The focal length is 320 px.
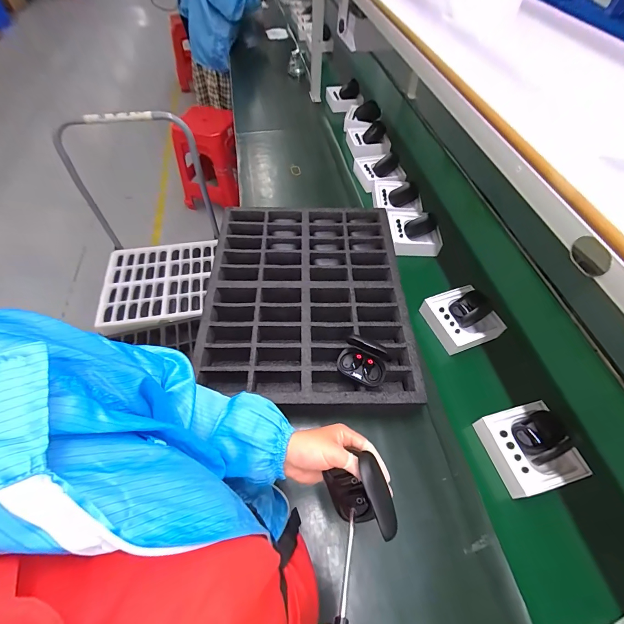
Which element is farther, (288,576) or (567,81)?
(567,81)

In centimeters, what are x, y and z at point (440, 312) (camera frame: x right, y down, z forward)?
(30.2, 0.0, 74.3)

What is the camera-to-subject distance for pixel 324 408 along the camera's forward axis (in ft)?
1.862

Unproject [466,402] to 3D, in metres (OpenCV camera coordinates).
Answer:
(0.361, 0.211, 0.740)

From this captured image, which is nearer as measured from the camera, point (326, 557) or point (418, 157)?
point (326, 557)

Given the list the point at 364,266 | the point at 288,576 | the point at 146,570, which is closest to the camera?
the point at 146,570

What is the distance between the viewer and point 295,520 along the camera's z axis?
43.9cm

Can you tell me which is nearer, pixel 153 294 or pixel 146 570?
pixel 146 570

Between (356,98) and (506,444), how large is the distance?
1482 mm

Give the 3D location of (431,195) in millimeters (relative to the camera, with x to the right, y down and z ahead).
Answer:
(444, -431, 1169)

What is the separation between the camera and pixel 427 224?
86.4 centimetres

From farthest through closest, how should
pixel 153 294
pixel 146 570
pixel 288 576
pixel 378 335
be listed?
pixel 153 294 > pixel 378 335 > pixel 288 576 > pixel 146 570

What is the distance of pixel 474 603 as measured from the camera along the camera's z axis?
0.478 metres

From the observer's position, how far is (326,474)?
0.380 metres

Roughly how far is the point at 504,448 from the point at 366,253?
0.489 m

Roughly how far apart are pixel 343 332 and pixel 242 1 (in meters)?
2.077

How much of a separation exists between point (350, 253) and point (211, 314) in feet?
1.180

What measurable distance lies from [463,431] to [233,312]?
22.29 inches

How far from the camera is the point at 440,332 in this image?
28.98 inches

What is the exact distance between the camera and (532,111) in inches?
33.64

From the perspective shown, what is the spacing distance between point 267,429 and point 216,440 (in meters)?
0.060

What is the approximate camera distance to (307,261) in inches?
29.69

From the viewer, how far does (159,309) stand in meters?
1.387
